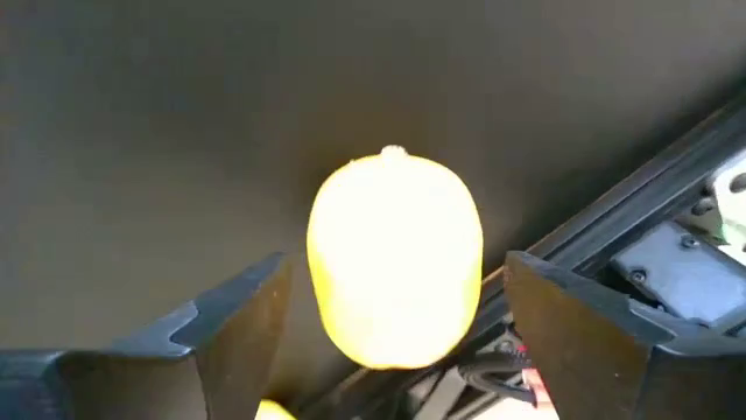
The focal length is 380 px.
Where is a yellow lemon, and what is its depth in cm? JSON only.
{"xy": [394, 257], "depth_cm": 9.8}
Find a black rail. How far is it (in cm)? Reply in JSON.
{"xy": [653, 186], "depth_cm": 15.9}
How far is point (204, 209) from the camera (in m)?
0.135
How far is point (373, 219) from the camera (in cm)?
9.9
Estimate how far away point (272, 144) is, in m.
0.127
